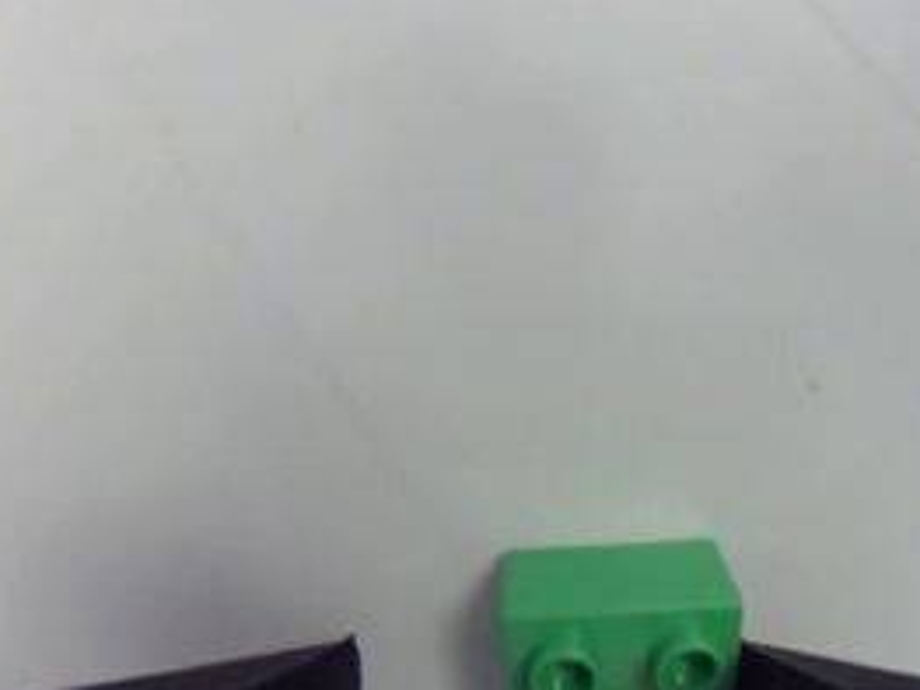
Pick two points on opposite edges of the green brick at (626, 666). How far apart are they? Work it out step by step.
True span ~ 3.0 cm
Opposite edges: (502, 673), (736, 661)
Apparent span = sqrt((736 - 502)**2 + (673 - 661)**2) = 234 px
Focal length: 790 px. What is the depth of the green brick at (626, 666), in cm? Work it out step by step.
Distance = focal length * true span / apparent span = 790 * 3.0 / 234 = 10.1 cm
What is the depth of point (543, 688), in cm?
9.8
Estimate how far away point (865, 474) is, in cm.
11.5
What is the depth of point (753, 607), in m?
0.123
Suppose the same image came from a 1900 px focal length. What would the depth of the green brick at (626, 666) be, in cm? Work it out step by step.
Distance = focal length * true span / apparent span = 1900 * 3.0 / 234 = 24.4 cm
